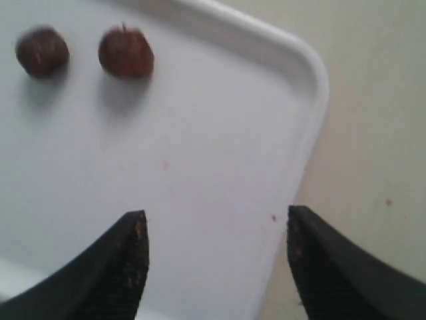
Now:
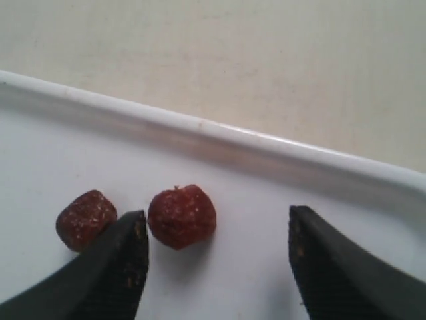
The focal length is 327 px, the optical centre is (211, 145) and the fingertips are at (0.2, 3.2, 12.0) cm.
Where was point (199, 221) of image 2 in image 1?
[141, 55]
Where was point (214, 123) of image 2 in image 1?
out of view
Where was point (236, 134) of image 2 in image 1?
out of view
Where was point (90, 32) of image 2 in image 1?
out of view
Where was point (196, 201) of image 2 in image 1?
[139, 41]
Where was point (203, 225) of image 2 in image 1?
[144, 60]
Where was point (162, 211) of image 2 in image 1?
[111, 43]
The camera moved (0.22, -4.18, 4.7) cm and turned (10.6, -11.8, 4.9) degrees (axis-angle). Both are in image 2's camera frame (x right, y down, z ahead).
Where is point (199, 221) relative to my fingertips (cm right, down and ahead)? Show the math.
Match in image 1: (141, 55)
Lens distortion: small
With the camera's turn undone = (141, 55) rotated by (-10.6, 11.8, -4.9) degrees = (206, 122)
Parallax in y = 122 - 221 = -99 px
Pixels from centre = 122 - 145 = -23 px
Depth = (focal length * move down - pixels from centre * move ahead) / parallax = (327 * (-4.18) - (-23) * 4.7) / (-99) = (-1366.86 - (-108.1)) / (-99) = -1258.76 / (-99) = 12.7 cm
Right of the camera = (x - centre x) * depth / focal length = (199 - 211) * 12.7 / 327 = -0.5 cm
Down from the camera = (y - centre y) * depth / focal length = (221 - 145) * 12.7 / 327 = 3.0 cm
Offset = (right, down, depth) - fingertips = (-0.5, 3.0, 12.7) - (0.2, 3.2, 12.0) = (-0.7, -0.2, 0.7) cm
Between the fingers? maybe
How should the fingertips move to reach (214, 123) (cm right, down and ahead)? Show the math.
Match in image 1: out of view, so can't triangulate
Depth by eye ≈ 14.6 cm
Right of the camera = (x - centre x) * depth / focal length = (214 - 211) * 14.6 / 327 = 0.1 cm
Down from the camera = (y - centre y) * depth / focal length = (123 - 145) * 14.6 / 327 = -1.0 cm
Offset = (right, down, depth) - fingertips = (0.1, -1.0, 14.6) - (0.2, 3.2, 12.0) = (-0.1, -4.2, 2.6) cm
Between the fingers? no
